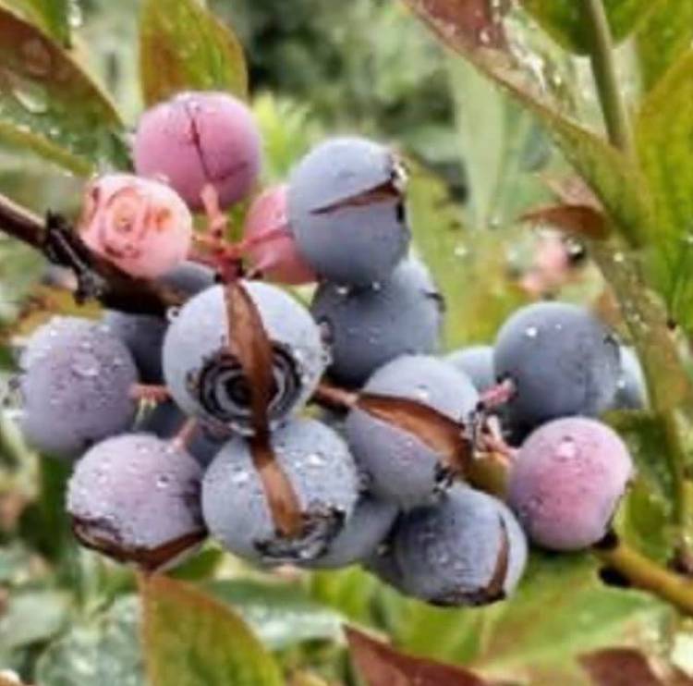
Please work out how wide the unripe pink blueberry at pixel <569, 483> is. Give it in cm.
1.1cm
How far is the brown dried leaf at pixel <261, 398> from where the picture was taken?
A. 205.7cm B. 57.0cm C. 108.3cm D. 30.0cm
D
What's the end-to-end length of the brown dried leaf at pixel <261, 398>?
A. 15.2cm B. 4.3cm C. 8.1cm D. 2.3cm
D
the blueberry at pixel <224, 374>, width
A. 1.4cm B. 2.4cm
A
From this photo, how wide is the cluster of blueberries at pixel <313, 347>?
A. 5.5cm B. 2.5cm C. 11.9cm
A
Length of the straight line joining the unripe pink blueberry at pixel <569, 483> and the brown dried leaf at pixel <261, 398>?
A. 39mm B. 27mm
A
